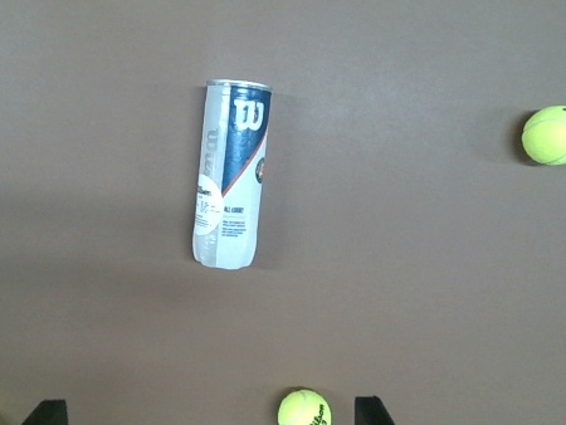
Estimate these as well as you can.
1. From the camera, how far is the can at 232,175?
0.533 meters.
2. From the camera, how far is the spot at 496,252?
0.633 meters.
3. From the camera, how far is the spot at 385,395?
0.655 meters.
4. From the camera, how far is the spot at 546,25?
0.595 meters.
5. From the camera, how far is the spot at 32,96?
0.577 meters.
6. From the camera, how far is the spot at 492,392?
0.661 meters.
